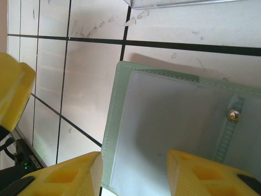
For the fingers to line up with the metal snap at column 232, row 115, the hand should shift 5.0 centimetres right.
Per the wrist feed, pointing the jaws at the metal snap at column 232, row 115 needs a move up.
